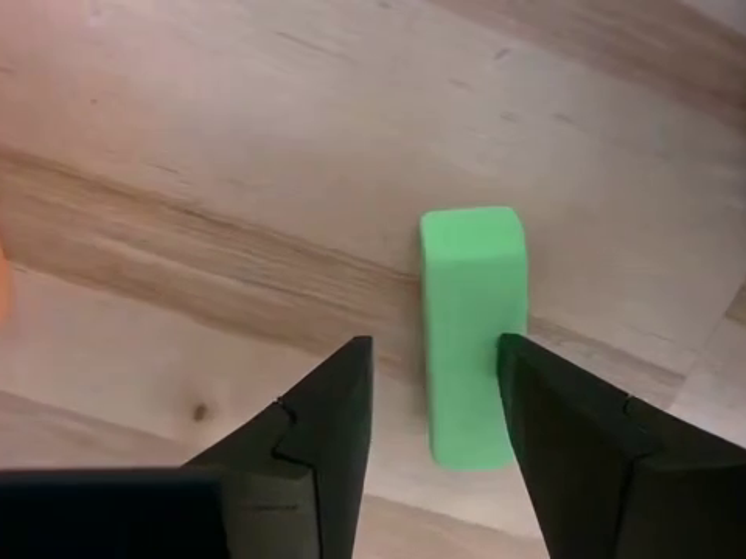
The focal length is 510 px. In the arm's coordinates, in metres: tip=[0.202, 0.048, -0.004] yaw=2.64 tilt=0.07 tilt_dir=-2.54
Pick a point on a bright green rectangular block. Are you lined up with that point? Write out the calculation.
Bright green rectangular block: at (470, 336)
Where the gripper would land: (447, 362)
Offset right in the picture ~ 0.004 m
Offset up in the picture ~ 0.006 m
Picture right, in the arm's axes = (cos(yaw), sin(yaw)) = (cos(2.64), sin(2.64)) = (-0.877, 0.481)
Picture up, in the arm's axes = (-sin(yaw), cos(yaw)) = (-0.481, -0.877)
Move = offset right * picture right + offset up * picture up = 0.004 * (-0.877, 0.481) + 0.006 * (-0.481, -0.877) = (-0.006, -0.003) m
Goal = tip + move = (0.202, 0.048) + (-0.006, -0.003) = (0.196, 0.045) m
Distance to move = sqrt((-0.006)**2 + (-0.003)**2) = 0.007 m
Lined up (within 0.02 m)? 0.007 < 0.02, so yes
